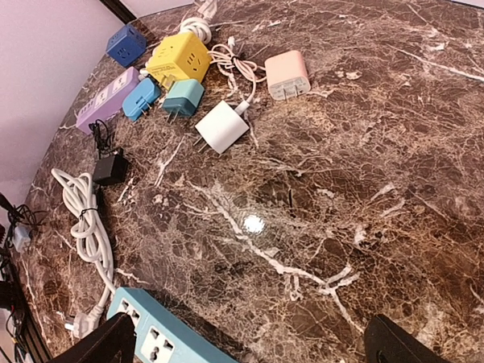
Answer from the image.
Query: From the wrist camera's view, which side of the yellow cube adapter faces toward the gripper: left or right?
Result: Right.
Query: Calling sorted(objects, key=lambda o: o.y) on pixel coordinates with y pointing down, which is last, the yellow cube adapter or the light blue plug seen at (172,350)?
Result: The light blue plug.
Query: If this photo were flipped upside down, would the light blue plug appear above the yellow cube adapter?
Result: Yes.
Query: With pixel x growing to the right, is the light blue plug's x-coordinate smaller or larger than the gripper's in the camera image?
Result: Smaller.
